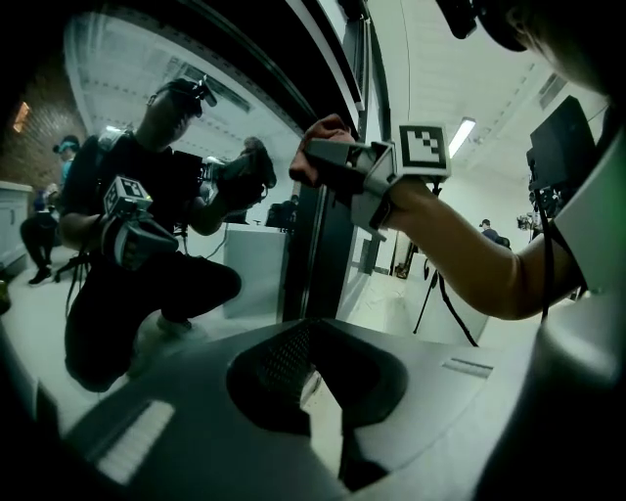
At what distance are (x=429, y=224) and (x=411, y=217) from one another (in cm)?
2.5

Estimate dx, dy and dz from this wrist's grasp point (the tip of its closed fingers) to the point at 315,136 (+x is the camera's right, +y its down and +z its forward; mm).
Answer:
(-5, -219, 78)

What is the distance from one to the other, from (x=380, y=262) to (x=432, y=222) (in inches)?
110.19

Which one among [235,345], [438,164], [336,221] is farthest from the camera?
[336,221]

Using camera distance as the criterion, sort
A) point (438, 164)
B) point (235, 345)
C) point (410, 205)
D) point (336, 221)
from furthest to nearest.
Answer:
point (336, 221) → point (410, 205) → point (438, 164) → point (235, 345)

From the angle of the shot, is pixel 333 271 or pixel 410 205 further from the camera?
pixel 333 271

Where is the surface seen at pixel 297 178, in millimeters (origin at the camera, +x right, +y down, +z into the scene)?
(-24, -107, 213)

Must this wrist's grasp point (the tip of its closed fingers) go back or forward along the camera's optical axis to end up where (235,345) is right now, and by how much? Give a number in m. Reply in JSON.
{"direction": "back", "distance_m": 0.053}

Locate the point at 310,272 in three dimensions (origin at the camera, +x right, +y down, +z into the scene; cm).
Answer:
(-0.8, 7.1, 42.7)

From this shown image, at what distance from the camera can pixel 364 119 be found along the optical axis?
1.123 feet

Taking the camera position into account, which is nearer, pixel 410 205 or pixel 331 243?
pixel 410 205

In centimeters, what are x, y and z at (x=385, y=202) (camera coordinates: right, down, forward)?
(9.3, -5.9, 17.4)

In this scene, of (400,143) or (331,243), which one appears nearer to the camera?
(400,143)

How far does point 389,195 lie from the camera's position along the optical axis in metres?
0.165

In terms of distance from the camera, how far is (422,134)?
114 mm

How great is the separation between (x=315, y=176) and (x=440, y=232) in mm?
182

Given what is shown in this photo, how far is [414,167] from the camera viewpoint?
0.128 metres

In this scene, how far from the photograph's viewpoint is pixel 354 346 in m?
0.064

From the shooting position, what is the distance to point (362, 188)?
0.593 feet

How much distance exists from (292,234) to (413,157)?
366 mm

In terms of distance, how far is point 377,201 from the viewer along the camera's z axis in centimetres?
17.5

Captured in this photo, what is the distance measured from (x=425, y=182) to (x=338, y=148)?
0.395ft

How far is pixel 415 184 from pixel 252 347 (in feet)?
0.697

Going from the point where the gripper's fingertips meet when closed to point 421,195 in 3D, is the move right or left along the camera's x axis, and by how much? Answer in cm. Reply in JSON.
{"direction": "right", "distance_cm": 12.0}

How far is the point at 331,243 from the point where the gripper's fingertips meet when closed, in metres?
0.302

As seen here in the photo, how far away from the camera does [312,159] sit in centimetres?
19.4

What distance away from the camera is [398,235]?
2.665m
